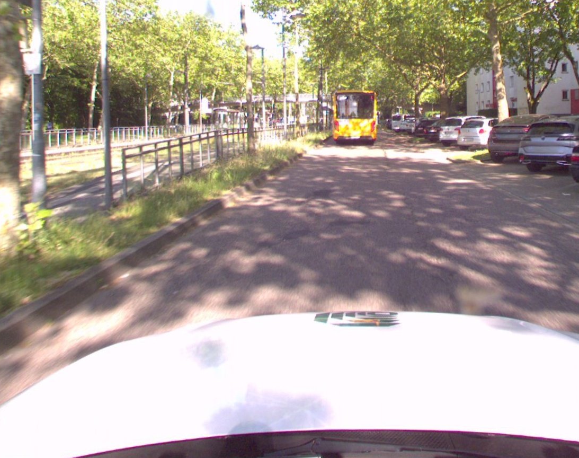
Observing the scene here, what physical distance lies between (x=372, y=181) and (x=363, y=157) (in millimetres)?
7875

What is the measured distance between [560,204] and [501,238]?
8.81ft

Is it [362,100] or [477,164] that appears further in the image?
[362,100]

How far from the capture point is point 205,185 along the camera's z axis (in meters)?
9.99

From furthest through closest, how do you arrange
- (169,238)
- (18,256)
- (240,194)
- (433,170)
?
(433,170)
(240,194)
(169,238)
(18,256)

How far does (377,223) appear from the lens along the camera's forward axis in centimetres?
748

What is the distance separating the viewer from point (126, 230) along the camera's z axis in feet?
22.1

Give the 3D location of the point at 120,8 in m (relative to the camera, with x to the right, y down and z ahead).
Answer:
(-9.23, -11.89, 27.66)

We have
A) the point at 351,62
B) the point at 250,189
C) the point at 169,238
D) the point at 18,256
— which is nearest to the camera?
the point at 18,256

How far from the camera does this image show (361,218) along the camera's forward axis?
7965 mm

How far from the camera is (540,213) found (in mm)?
7823

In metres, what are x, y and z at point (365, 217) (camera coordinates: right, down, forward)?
(1.21, -0.18, 8.03)

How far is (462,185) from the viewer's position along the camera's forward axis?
11.4 meters

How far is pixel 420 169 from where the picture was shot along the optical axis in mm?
15029

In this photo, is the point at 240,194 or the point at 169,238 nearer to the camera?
the point at 169,238

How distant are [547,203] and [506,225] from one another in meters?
1.96

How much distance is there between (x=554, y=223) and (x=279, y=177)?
7.57 metres

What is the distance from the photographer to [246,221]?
7923 millimetres

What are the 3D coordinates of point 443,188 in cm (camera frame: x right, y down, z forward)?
(337, -84, 1090)

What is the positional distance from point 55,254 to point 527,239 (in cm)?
526

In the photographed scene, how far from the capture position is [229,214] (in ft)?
27.7

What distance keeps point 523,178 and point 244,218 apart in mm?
7172

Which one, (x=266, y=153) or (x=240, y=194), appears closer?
(x=240, y=194)
